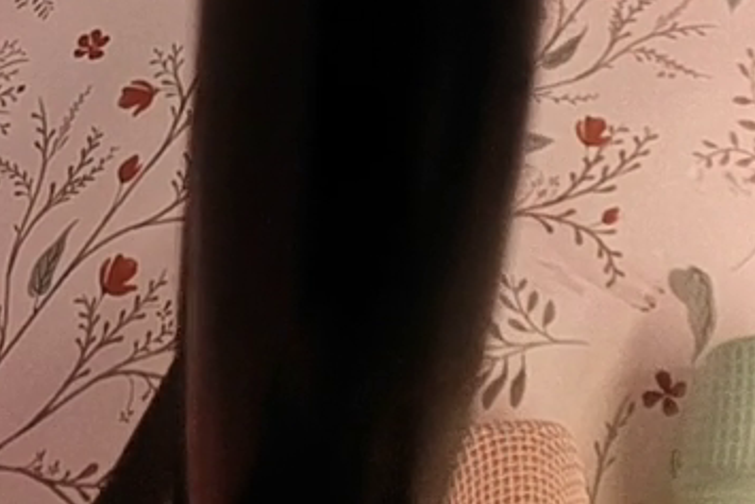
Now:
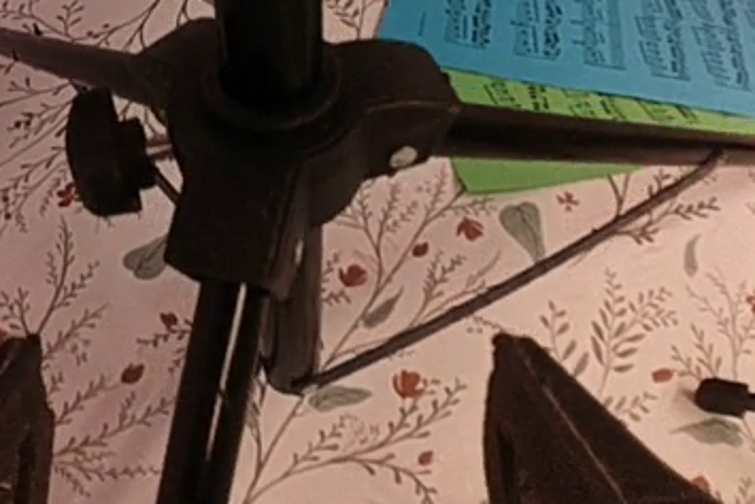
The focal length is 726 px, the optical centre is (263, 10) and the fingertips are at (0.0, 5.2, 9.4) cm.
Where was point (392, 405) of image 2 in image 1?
[575, 154]
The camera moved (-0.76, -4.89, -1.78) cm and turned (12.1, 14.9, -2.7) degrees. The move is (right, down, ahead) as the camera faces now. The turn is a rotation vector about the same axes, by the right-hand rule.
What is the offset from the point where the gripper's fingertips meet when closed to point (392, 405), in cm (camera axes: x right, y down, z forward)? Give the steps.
Same point in image 1: (575, 154)
Lens distortion: too large to triangulate
Depth by eye ≈ 23.7 cm
Right of the camera ≈ 4.7 cm
Down from the camera ≈ 14.5 cm
From the fingertips = (right, down, depth) − fingertips = (4.7, 14.5, 23.7) − (0.0, 5.2, 9.4) = (4.7, 9.3, 14.3) cm
Between the fingers? no
